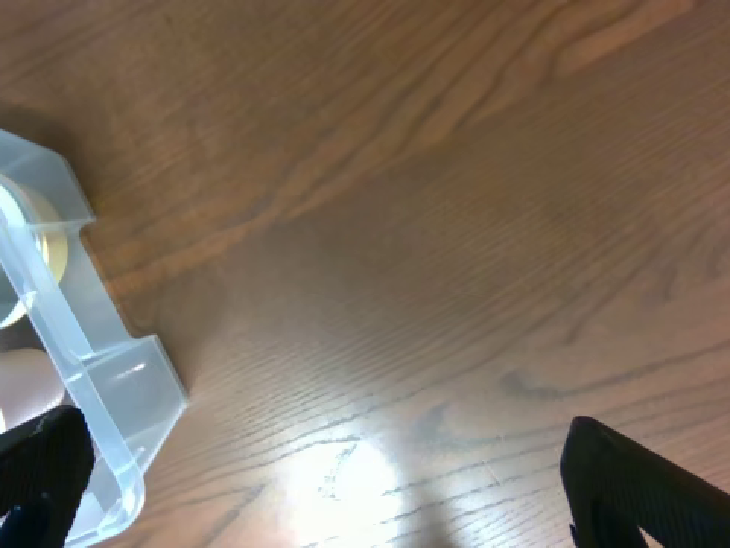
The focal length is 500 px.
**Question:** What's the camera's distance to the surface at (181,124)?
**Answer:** Approximately 36.6 centimetres.

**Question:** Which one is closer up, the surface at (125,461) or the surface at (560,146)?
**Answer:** The surface at (125,461) is closer to the camera.

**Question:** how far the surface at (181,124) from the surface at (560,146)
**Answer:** They're about 28.1 centimetres apart.

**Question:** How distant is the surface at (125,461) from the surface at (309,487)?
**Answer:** Around 17.9 centimetres.

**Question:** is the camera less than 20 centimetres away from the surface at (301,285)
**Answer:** no

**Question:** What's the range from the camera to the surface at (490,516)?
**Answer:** Depth: 39.9 centimetres.

